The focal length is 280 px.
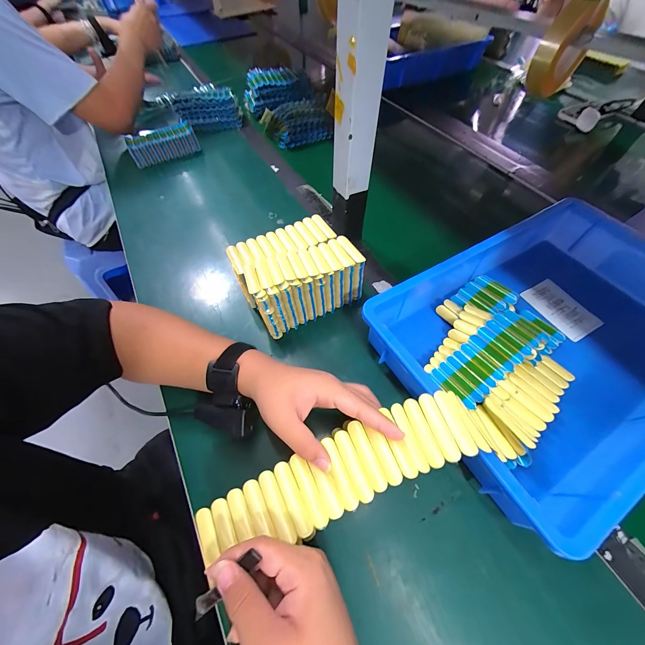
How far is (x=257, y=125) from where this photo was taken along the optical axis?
76.5 cm

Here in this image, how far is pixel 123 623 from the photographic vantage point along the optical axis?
0.890 feet

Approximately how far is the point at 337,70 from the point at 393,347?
1.072ft

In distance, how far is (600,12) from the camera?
1.806 feet

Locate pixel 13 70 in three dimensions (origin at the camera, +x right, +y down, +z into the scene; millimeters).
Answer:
(-592, -482, 533)

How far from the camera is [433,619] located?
25.6 centimetres

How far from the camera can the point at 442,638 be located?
25.0 cm

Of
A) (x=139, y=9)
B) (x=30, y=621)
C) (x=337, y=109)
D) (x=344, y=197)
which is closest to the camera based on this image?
(x=30, y=621)

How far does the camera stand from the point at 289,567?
20.1 centimetres

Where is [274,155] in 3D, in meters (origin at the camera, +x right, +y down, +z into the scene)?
(-0.125, -0.440, 0.733)

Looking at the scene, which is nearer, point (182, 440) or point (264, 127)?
point (182, 440)

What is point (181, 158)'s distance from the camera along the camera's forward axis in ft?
2.224

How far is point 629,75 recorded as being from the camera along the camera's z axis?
38.65 inches

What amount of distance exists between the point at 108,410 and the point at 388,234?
1395mm

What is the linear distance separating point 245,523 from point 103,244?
955mm

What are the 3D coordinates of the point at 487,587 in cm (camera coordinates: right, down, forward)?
(15.8, 25.4, 26.7)

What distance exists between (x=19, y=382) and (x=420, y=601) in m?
0.417

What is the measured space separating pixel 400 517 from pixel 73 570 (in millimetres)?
300

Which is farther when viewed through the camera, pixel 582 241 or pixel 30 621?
pixel 582 241

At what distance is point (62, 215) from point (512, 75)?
56.57 inches

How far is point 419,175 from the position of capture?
39.82 inches

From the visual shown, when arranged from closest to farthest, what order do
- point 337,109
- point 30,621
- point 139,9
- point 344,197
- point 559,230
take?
1. point 30,621
2. point 337,109
3. point 344,197
4. point 559,230
5. point 139,9

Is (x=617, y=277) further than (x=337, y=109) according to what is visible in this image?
Yes
